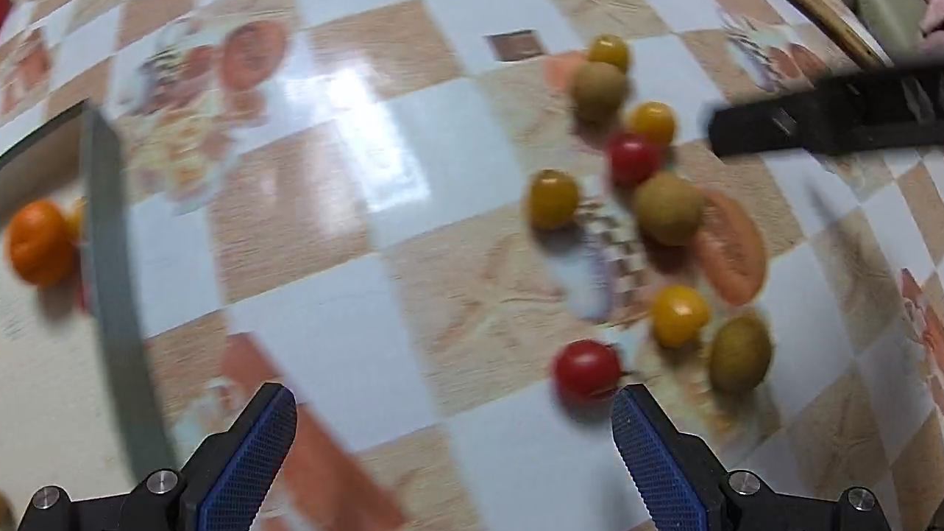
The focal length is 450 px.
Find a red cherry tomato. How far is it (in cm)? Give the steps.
Position in the image: (586, 367)
Edge pixels: (587, 339), (587, 401)
Size in pixels = 401 - 339 = 62 px
Real size: about 2.0 cm
Distance from the camera = focal length * real size / size in pixels = 450 * 2.0 / 62 = 14.5 cm
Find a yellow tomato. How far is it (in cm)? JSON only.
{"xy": [679, 308], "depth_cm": 14.7}
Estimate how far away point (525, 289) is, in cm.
16.4
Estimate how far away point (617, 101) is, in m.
0.17
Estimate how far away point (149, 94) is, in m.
0.20
